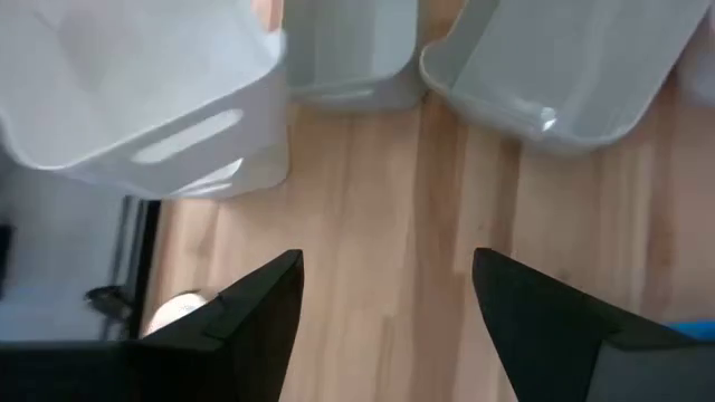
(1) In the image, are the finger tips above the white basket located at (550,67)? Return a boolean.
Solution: False.
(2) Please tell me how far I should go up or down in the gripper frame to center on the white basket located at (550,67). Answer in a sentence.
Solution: It's 2.4 inches up.
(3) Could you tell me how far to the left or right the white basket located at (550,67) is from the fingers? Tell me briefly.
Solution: Roughly 5.7 inches to the right.
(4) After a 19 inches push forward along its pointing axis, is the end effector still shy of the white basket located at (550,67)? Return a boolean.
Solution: false
